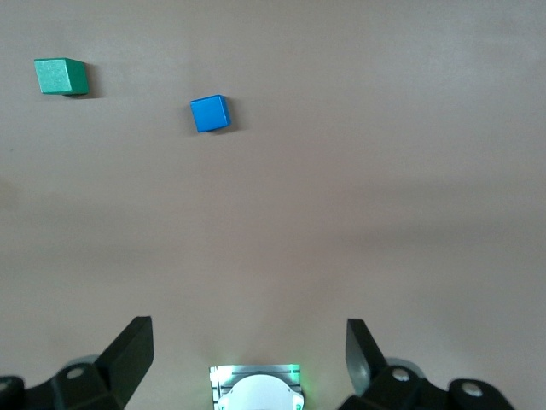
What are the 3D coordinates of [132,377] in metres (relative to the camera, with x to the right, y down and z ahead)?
(-0.056, 0.067, 0.128)

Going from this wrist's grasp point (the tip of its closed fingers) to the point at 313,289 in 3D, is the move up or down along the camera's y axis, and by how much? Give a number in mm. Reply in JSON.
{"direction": "down", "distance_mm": 107}

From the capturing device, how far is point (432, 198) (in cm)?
60.7

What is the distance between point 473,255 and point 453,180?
0.162 metres

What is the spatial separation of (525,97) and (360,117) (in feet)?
0.922

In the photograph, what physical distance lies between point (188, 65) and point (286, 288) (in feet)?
1.459

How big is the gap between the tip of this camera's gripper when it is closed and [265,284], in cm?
50.2

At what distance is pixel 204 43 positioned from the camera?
1.750ft

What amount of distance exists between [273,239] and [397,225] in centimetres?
23.5

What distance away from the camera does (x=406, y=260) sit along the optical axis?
642 mm

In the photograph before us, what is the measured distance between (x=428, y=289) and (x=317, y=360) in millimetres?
277

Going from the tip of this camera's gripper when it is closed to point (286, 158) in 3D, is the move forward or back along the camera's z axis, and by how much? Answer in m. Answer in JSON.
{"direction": "forward", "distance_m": 0.422}

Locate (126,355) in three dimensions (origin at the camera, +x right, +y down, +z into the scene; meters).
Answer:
(-0.055, 0.056, 0.122)

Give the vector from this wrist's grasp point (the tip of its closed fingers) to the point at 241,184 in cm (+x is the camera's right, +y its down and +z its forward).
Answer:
(-5.0, -10.0, 43.5)

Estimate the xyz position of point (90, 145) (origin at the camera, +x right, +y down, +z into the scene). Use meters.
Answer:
(-0.328, -0.107, 0.580)

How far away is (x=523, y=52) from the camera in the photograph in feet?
1.762

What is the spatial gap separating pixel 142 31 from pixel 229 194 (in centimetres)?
30.1

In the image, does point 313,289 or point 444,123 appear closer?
point 444,123

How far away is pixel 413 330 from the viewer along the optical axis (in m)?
0.688

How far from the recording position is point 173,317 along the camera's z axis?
679mm

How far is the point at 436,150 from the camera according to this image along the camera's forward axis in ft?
1.910

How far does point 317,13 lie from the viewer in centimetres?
52.1

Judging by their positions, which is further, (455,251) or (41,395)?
(455,251)

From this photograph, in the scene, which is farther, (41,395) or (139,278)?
(139,278)

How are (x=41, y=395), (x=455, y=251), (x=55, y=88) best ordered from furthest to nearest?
(x=455, y=251) → (x=55, y=88) → (x=41, y=395)

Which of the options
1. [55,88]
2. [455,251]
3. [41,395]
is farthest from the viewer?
[455,251]

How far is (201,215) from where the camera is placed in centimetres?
61.6
